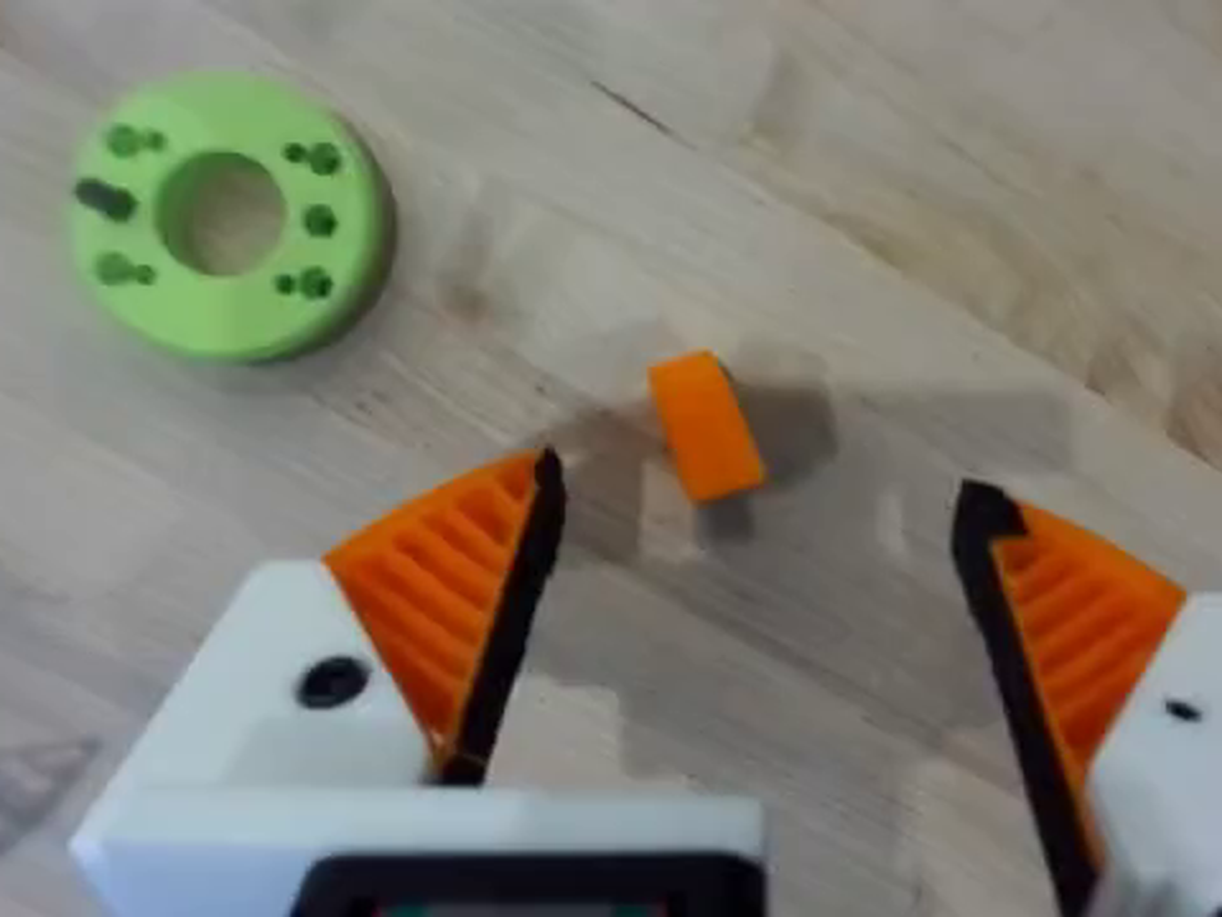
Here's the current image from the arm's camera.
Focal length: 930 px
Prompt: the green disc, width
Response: 8.9 cm.

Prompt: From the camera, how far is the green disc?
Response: 27.8 cm.

